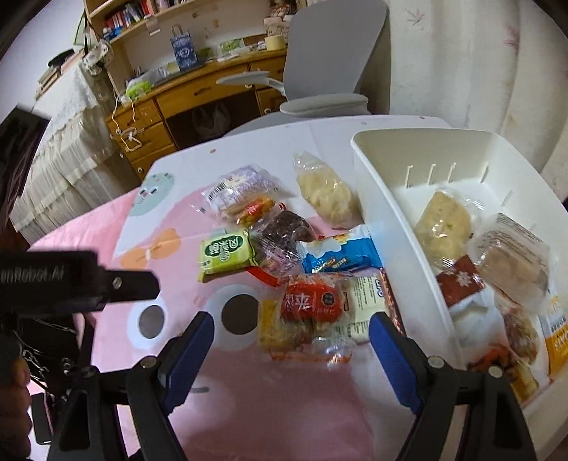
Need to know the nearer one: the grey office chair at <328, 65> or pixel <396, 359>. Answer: pixel <396, 359>
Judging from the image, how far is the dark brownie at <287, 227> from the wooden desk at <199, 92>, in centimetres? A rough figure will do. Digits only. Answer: 108
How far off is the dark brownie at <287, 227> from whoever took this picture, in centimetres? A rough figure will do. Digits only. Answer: 24
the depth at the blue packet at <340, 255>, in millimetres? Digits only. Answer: 209
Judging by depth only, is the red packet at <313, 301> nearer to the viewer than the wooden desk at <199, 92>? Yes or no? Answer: Yes
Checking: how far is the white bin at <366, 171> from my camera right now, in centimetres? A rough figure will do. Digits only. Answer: 19
